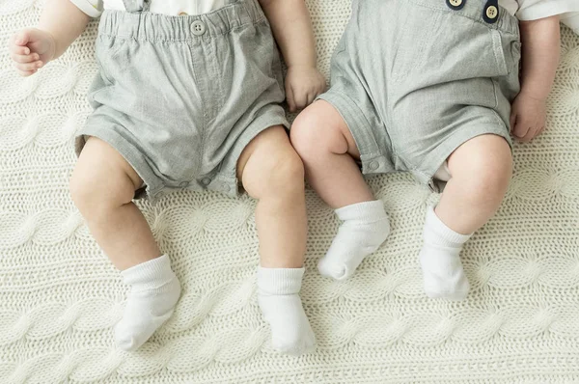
Query: Ignoring perspective, which is bigger, the ribbed sock cuff @ (150, 273) or the shorts hem @ (451, 149)?
Result: The shorts hem.
Query: Estimate the actual length of the white sock @ (147, 301).
Result: Roughly 10.0 centimeters.
Query: Planning a pinch grasp: is the white sock @ (147, 301) narrower than the 10 centimeters finger gap?
Result: Yes.
